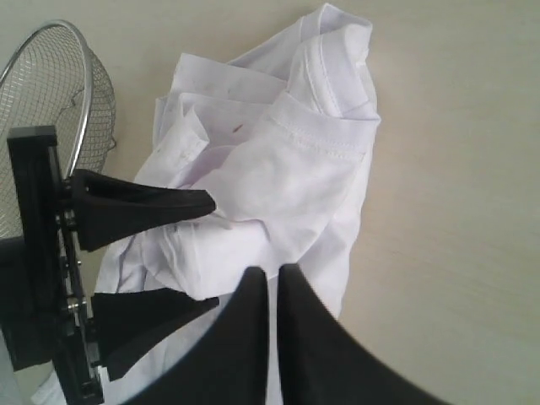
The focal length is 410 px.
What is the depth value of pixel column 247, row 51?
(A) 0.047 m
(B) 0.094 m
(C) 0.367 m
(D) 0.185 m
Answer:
C
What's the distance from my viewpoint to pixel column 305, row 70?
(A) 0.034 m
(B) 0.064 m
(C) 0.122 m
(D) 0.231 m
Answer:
D
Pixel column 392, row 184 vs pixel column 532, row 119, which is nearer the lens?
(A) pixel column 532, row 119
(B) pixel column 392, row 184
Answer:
A
